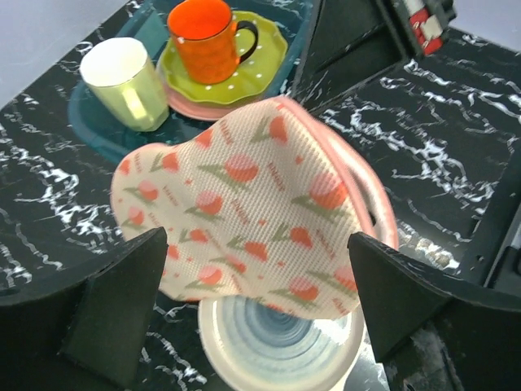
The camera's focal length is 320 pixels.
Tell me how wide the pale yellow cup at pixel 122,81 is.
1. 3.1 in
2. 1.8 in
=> 1
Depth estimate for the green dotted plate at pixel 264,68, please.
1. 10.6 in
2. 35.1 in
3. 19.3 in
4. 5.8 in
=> 3
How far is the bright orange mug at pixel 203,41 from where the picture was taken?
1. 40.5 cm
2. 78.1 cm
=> 1
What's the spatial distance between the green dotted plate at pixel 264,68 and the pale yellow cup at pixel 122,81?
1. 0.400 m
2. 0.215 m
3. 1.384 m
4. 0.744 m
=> 2
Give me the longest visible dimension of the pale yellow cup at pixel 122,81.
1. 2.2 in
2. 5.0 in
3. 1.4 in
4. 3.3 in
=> 2
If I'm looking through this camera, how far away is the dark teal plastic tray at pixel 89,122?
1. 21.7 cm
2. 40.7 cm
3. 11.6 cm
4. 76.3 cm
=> 2
